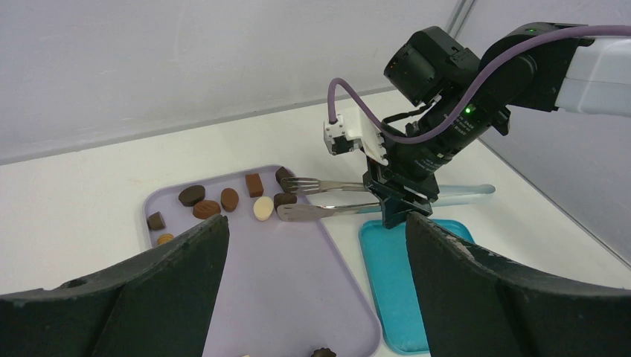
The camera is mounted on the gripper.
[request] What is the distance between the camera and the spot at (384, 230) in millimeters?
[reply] 486 millimetres
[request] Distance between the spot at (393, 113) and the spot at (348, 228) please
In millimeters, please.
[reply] 342 millimetres
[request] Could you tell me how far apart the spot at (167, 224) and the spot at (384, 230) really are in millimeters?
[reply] 306 millimetres
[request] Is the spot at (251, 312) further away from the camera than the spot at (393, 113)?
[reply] no
